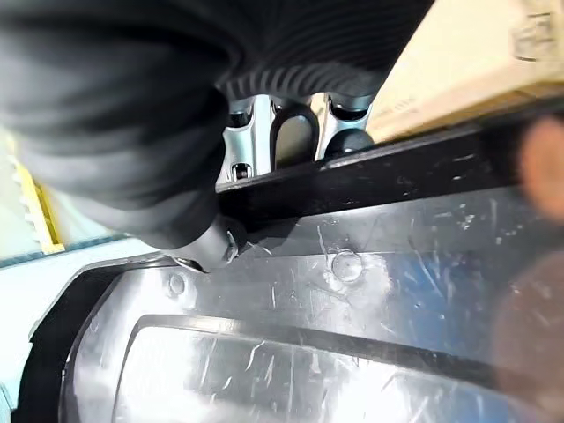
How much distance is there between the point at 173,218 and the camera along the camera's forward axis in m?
0.073

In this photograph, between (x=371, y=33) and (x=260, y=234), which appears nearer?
(x=371, y=33)

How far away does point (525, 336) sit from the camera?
7.5 cm

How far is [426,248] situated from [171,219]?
81 millimetres

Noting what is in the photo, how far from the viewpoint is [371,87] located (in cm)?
8.3

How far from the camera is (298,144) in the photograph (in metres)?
0.112

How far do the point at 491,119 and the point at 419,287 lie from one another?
0.052m

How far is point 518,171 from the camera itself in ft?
0.267

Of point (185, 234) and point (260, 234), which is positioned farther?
point (260, 234)

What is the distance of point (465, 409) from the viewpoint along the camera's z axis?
7.7 cm

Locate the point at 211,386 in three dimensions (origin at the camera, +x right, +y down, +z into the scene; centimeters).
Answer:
(-2.5, 6.9, 11.9)

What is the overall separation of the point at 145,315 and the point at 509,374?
15.8cm

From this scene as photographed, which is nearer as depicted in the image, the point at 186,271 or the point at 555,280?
the point at 555,280

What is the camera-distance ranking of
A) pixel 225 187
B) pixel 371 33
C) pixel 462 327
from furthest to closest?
pixel 225 187 → pixel 462 327 → pixel 371 33

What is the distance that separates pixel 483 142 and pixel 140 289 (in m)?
0.172

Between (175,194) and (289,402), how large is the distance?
86mm

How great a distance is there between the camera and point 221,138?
7.0 centimetres

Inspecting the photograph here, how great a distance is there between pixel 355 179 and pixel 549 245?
5.7 cm

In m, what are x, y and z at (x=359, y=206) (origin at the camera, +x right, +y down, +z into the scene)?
(0.034, -0.007, 0.105)

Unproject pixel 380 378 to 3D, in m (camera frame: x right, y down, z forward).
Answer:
(0.036, 0.049, 0.089)

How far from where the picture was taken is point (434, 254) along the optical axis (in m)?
0.091

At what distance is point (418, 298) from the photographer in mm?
91

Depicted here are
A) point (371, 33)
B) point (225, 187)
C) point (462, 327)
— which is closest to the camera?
point (371, 33)
